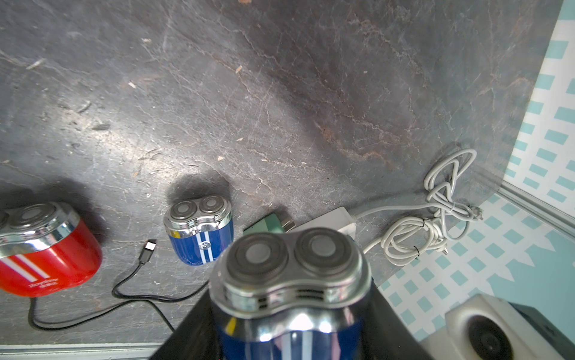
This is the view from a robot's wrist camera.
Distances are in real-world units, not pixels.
distance between the point at (138, 134) and the point at (243, 181): 9.3 cm
closer to camera (the point at (115, 220) vs the point at (450, 145)): The point at (115, 220)
the point at (305, 240) z distance from camera: 6.8 cm
measured distance the point at (120, 88) to the point at (286, 130): 12.4 cm
